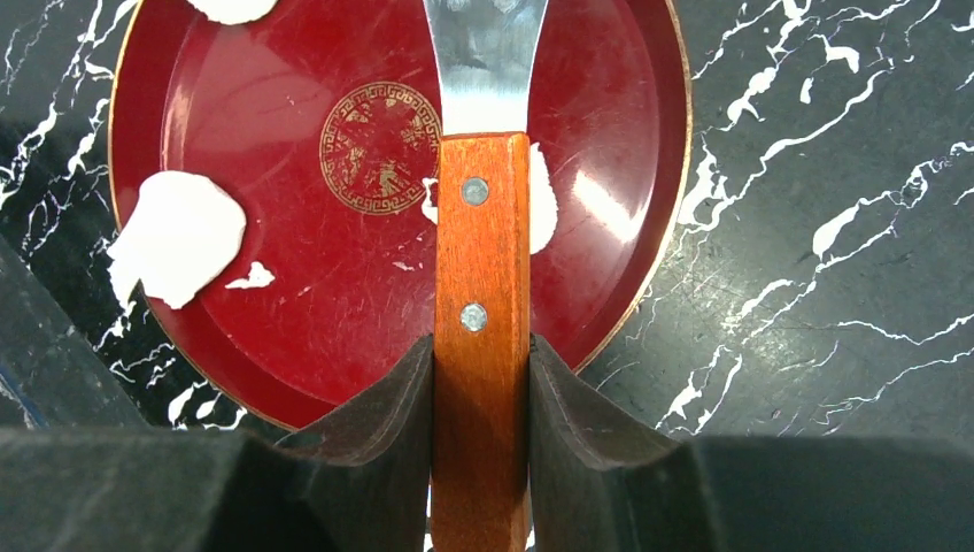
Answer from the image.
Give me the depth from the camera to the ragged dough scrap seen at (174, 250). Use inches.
10.5 inches

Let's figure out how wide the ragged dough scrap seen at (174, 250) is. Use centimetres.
5.4 centimetres

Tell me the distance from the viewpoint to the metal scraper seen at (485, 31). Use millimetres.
121 millimetres

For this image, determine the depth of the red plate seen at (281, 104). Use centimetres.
27.4 centimetres

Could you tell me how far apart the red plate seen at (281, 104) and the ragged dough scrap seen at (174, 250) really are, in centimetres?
9.8 centimetres

